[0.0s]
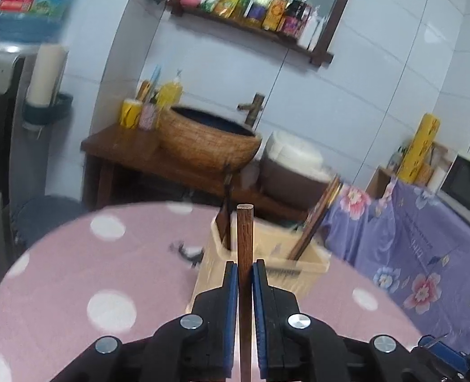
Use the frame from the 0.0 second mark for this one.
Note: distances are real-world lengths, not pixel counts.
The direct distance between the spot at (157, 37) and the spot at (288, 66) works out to 23.8in.
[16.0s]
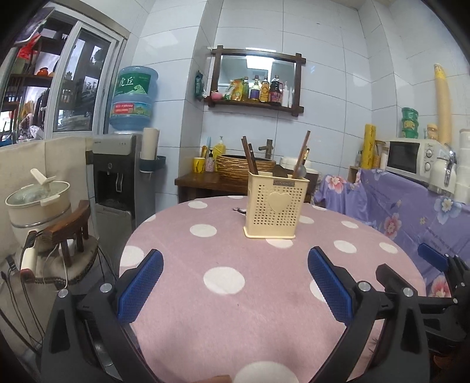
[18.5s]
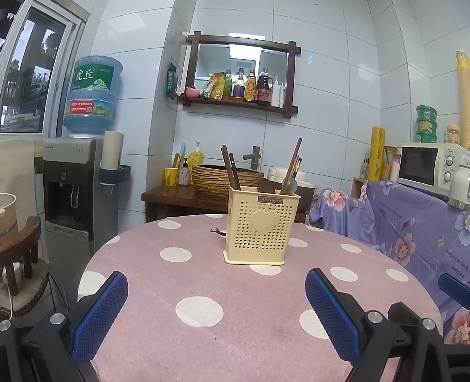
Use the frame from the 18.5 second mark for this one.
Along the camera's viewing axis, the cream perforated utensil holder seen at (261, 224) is 17.0in out.
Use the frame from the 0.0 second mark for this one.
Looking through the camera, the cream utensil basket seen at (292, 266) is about 11.5in away.
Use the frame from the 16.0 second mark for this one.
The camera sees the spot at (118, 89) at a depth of 27.7in.
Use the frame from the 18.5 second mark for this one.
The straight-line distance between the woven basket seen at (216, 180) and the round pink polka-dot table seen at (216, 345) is 33.2in.
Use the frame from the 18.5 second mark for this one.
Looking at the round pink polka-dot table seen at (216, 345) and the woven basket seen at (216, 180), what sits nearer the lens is the round pink polka-dot table.
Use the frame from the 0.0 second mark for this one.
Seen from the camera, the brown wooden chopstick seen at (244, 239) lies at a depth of 4.5in.
